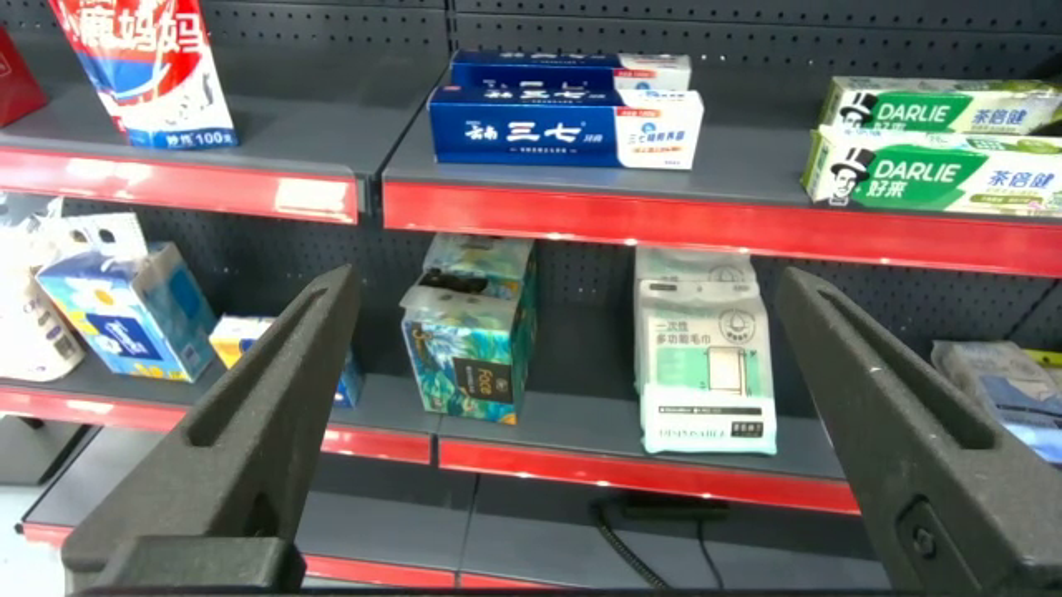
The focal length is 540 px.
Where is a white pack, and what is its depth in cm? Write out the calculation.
Position in the image: (706, 347)
Opposite edges: (701, 282), (710, 451)
Span in pixels = √((710 − 701)² + (451 − 282)²) = 169 px
True span ≈ 23.4 cm
Depth = focal length × true span ÷ span in pixels = 540 × 23.4 ÷ 169 = 74.8 cm
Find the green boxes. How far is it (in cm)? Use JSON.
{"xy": [938, 141], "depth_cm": 41.7}
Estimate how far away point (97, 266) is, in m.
0.700
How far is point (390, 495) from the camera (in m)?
1.034
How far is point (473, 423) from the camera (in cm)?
74.2
